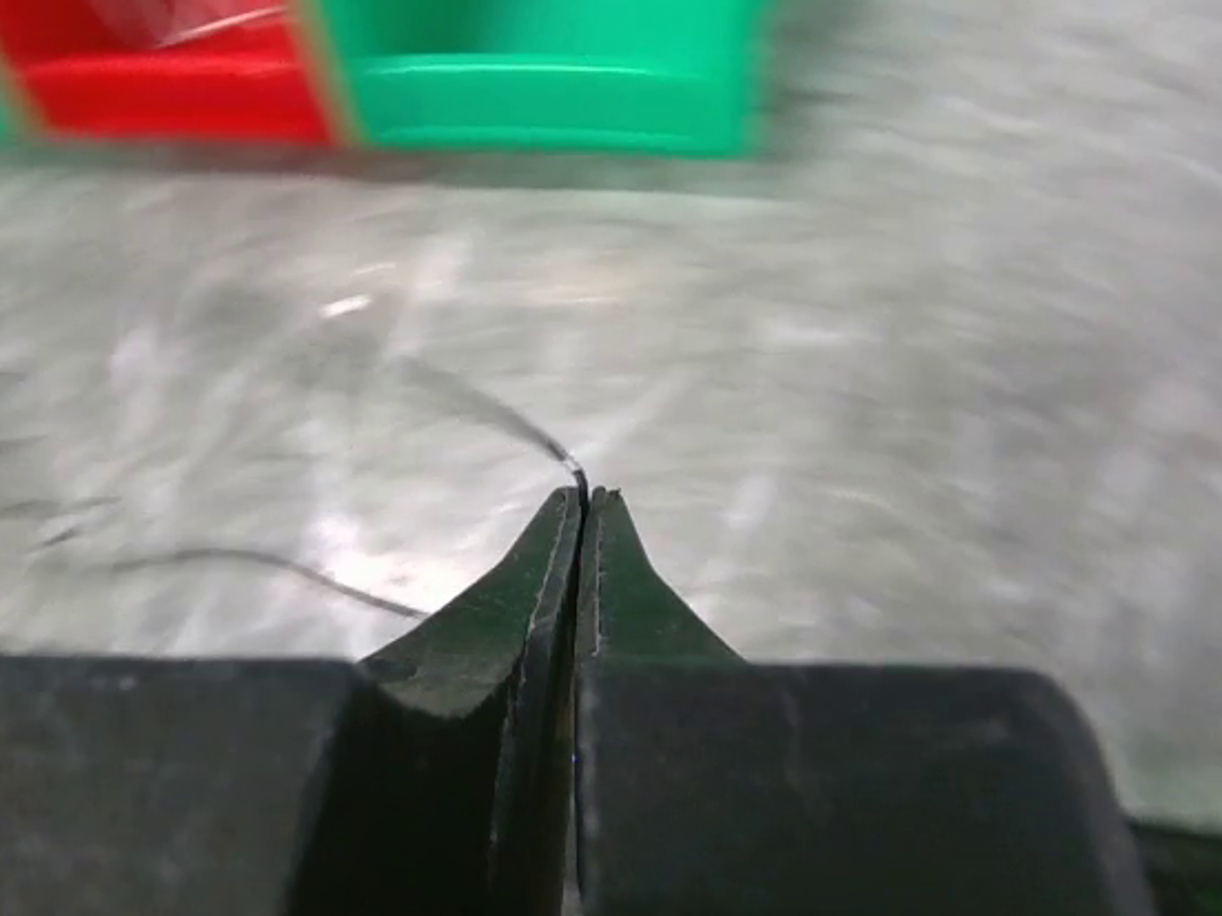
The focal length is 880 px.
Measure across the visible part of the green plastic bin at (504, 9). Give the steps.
Real span ≈ 12.0 cm
Edge pixels: (318, 15), (761, 15)
Apparent span = 761 - 318 = 443 px
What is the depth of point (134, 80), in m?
0.27
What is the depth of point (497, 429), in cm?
28.5
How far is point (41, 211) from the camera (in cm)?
33.2
